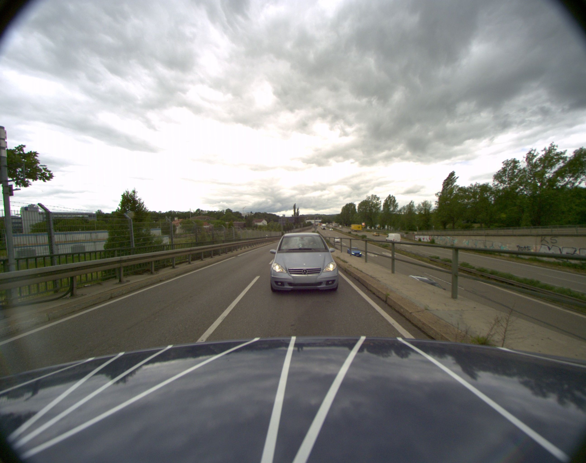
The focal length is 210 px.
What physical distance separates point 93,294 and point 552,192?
61.9 m

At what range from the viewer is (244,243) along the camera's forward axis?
2014 cm

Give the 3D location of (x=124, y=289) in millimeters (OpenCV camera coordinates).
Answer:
(-4958, 1641, 6022)

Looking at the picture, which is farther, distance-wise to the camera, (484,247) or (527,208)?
(527,208)

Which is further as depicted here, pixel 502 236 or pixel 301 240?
pixel 502 236

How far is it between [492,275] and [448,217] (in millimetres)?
42185

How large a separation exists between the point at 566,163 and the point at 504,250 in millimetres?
20777

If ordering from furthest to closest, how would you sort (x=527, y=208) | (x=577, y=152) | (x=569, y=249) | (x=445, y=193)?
1. (x=445, y=193)
2. (x=527, y=208)
3. (x=577, y=152)
4. (x=569, y=249)

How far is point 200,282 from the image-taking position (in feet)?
24.3

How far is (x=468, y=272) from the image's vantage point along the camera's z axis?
77.9 feet

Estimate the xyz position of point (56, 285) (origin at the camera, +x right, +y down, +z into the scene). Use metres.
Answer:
(-5.14, 1.12, 4.46)

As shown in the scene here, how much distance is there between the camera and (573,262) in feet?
84.1

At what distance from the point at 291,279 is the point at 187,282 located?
4.51m

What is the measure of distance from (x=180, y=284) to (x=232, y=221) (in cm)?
2079

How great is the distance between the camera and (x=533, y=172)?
43703mm

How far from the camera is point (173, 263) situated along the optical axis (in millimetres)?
8821

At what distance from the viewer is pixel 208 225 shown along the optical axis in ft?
49.4

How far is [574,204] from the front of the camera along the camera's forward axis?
3185cm

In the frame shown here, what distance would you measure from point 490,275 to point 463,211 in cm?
3500

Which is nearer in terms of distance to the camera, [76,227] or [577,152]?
[76,227]

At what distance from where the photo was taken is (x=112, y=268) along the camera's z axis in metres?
5.91

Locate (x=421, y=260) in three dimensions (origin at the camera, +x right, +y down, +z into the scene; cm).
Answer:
(1984, 413, 3195)

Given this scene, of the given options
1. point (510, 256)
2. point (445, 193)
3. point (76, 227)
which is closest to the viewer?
point (76, 227)
